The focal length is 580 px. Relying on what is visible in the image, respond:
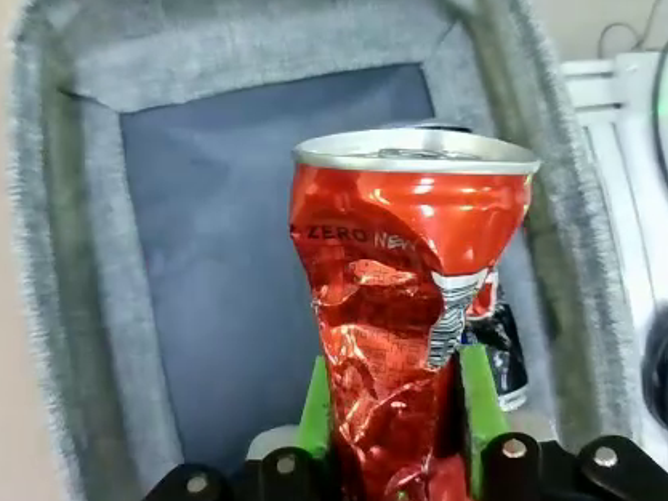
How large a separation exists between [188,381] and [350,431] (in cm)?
17.2

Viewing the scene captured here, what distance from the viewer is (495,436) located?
104mm

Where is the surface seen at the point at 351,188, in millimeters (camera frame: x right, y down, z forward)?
(3, -11, 102)

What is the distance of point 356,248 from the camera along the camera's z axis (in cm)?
10.6

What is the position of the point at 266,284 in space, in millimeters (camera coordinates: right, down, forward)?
(-32, 16, 277)

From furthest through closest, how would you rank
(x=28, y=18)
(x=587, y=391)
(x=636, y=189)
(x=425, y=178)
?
(x=636, y=189), (x=587, y=391), (x=28, y=18), (x=425, y=178)

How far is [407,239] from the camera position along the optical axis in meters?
0.102

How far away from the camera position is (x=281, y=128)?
0.285 m

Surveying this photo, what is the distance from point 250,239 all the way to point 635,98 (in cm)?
38.2

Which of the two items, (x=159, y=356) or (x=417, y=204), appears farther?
(x=159, y=356)

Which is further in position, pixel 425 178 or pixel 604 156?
pixel 604 156

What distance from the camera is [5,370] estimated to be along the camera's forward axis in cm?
26.7

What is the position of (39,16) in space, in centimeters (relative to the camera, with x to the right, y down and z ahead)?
(-12.5, -10.1, 21.3)

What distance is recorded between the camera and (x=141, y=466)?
254mm

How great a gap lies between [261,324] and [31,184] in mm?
126

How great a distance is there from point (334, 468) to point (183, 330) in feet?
0.568

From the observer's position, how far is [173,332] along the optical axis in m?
0.270

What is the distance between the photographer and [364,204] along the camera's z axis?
10.2cm

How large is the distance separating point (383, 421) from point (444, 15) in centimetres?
23.1

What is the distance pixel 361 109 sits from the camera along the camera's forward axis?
0.953 feet

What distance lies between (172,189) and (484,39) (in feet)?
0.565

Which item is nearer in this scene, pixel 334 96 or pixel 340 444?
pixel 340 444

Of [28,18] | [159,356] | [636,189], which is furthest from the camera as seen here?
[636,189]
